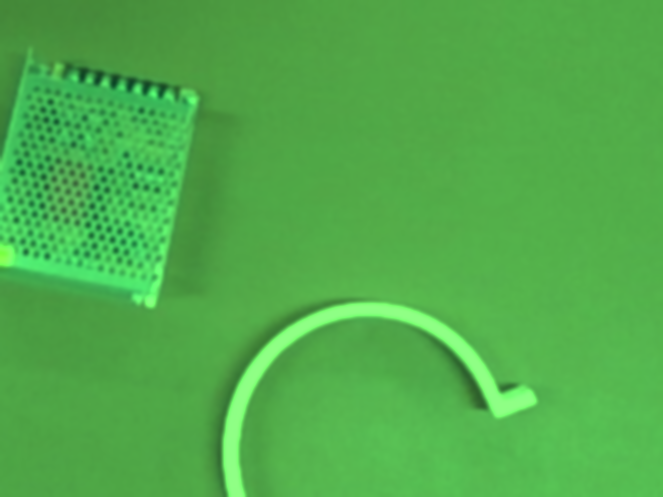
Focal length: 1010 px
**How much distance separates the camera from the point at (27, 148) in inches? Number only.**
21.5

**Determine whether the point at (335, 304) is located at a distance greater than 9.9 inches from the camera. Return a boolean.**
true

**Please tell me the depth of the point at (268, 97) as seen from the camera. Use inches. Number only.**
23.8

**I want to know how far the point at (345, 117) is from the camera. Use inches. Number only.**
24.0

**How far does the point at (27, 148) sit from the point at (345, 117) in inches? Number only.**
7.5

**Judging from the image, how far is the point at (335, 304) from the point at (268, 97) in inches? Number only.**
5.1

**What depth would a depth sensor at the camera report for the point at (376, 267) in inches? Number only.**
23.8

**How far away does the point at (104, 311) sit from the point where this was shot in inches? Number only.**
22.9

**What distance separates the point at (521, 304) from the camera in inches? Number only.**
24.2

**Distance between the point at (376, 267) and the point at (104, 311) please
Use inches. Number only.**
6.4

